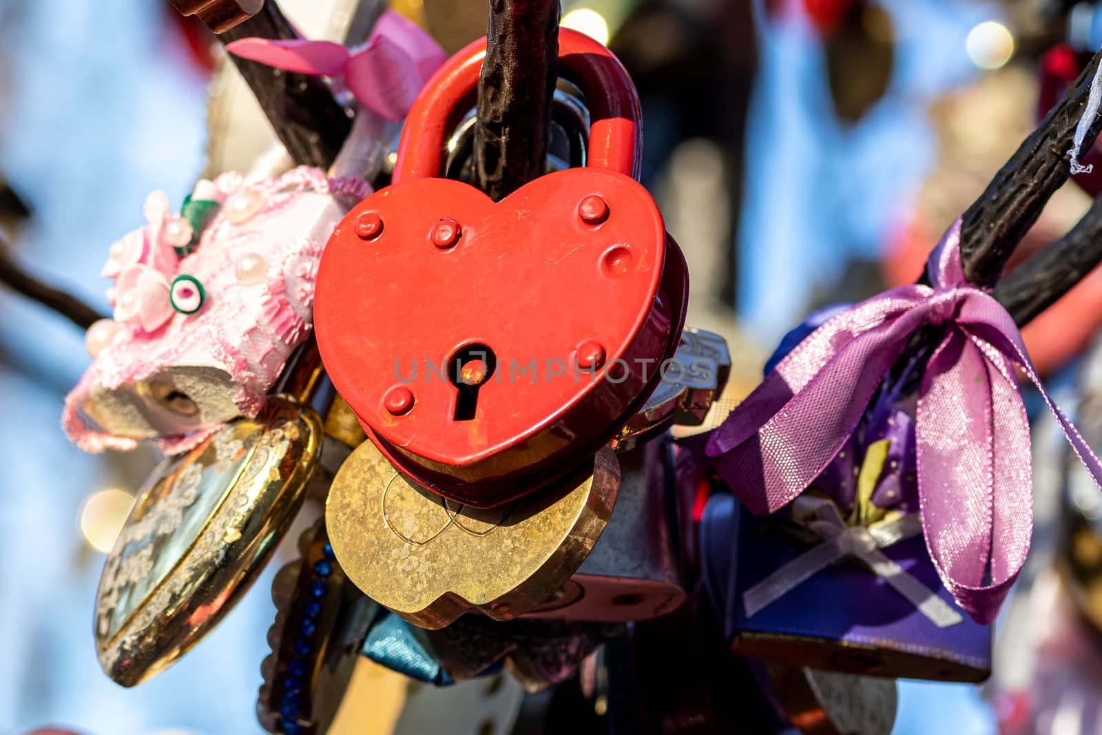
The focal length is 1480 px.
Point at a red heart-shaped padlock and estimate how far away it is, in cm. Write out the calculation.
Location: (503, 302)
Edge pixels: (417, 477), (615, 60)
Span in the image = √((615 - 417)² + (477 - 60)²) = 462 px
Actual span ≈ 9.0 cm
Depth = focal length · actual span / span in the image = 1480 · 9.0 / 462 = 28.8 cm
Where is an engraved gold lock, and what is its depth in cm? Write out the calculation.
Location: (207, 531)
Edge pixels: (105, 670), (319, 366)
Span in the image = √((319 - 105)² + (670 - 366)²) = 372 px
Actual span ≈ 8.2 cm
Depth = focal length · actual span / span in the image = 1480 · 8.2 / 372 = 32.6 cm
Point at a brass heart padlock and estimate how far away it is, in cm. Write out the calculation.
Location: (462, 539)
Edge pixels: (332, 541), (598, 536)
Span in the image = √((598 - 332)² + (541 - 536)²) = 266 px
Actual span ≈ 5.4 cm
Depth = focal length · actual span / span in the image = 1480 · 5.4 / 266 = 30.0 cm
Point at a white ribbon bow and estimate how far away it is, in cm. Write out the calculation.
Location: (844, 550)
Edge pixels: (747, 589), (963, 618)
Span in the image = √((963 - 747)² + (618 - 589)²) = 218 px
Actual span ≈ 5.3 cm
Depth = focal length · actual span / span in the image = 1480 · 5.3 / 218 = 36.0 cm
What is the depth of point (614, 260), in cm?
28.5
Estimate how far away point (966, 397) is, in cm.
33.7
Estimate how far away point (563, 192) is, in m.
0.293
